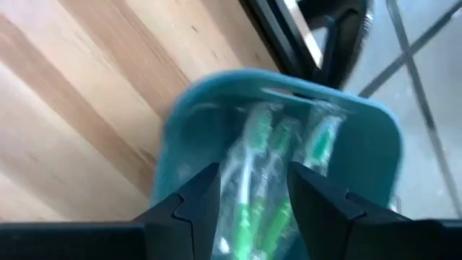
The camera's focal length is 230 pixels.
**Question:** What is the lateral distance, with direction, from the gripper tips to the green toothbrushes seen at 271,159, in inches? Reply in plain English.
**Answer:** 0.6 inches to the right, approximately.

**Question:** Teleop check — nudging the hand 3 inches forward, would it still be short of the green toothbrushes seen at 271,159?
**Answer:** No

